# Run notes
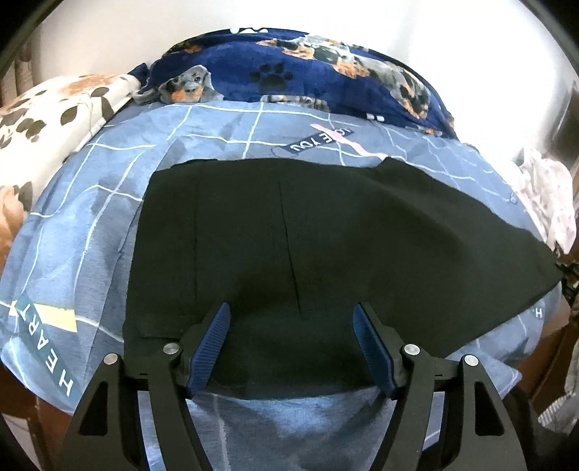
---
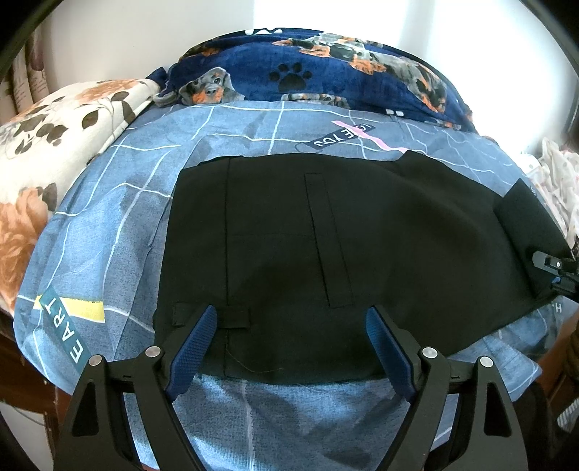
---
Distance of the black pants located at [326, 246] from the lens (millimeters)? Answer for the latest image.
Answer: 149 millimetres
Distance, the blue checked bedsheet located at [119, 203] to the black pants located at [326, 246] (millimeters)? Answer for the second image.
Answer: 184 millimetres
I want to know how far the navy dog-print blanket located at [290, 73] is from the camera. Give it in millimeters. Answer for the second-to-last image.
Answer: 318 millimetres
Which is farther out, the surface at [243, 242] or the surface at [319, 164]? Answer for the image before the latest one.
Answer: The surface at [319, 164]
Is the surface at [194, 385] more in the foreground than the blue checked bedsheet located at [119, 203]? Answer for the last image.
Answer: Yes
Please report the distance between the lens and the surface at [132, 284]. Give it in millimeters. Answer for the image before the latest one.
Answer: 115 millimetres
